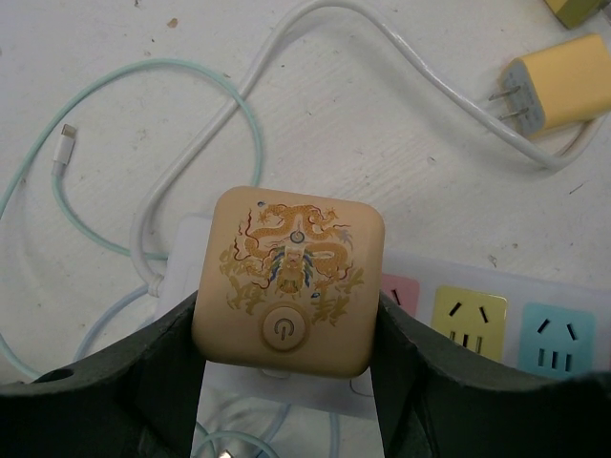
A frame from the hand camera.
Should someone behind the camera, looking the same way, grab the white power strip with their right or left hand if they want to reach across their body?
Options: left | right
left
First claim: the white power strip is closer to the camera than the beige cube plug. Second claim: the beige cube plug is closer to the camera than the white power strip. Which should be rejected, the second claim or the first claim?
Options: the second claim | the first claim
the first claim
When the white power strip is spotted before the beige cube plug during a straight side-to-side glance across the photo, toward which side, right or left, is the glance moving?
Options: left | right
left
